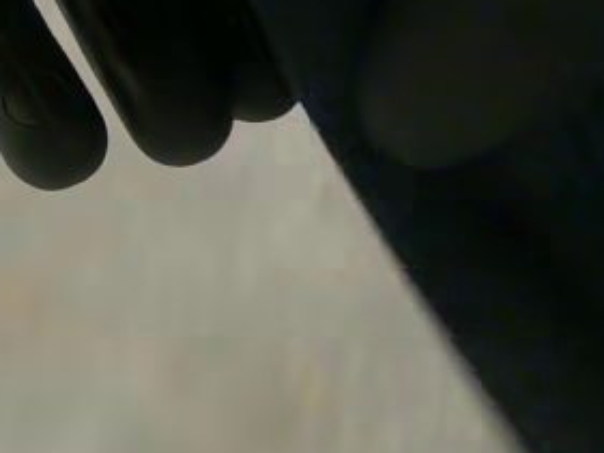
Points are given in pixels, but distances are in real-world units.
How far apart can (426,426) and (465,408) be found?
0.093 ft

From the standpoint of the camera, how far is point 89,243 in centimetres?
63.4

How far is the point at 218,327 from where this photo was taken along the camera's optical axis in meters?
0.608

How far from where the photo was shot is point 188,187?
0.633 m

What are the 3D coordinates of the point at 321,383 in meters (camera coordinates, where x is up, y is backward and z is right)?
(-0.107, -0.589, 0.013)

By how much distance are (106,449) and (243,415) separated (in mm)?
100

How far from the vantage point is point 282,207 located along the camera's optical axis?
0.618 m

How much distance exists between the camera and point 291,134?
63.0cm

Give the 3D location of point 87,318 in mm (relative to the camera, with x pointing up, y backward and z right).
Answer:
(-67, -621, -158)

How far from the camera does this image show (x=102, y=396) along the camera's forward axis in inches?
23.83

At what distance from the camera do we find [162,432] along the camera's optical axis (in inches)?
23.43

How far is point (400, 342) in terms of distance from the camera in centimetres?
58.9

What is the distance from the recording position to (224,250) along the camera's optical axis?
2.032 ft

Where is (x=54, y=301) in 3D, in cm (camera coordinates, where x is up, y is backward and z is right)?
(-5.5, -62.6, -18.4)
